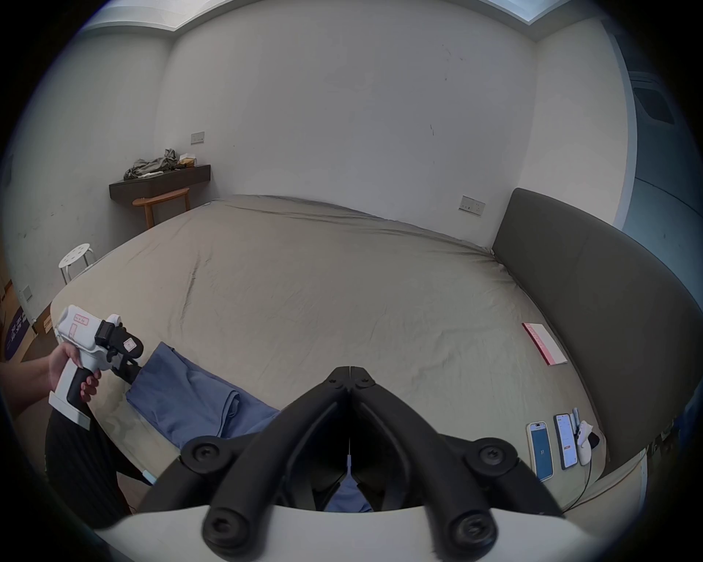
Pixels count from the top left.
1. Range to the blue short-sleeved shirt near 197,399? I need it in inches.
The camera is 9.8in from the blue short-sleeved shirt near 197,399.
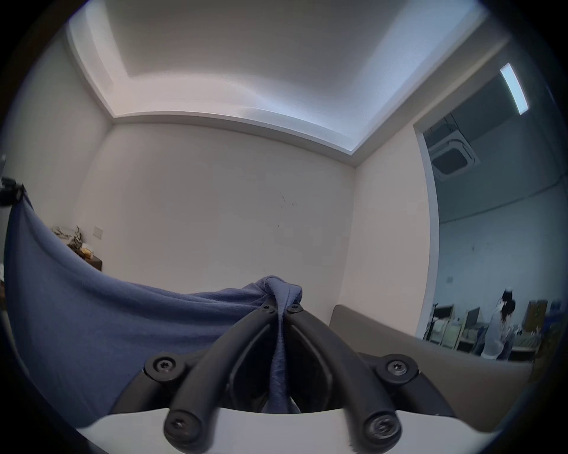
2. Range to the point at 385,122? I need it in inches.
The camera is 38.7in from the point at 385,122.
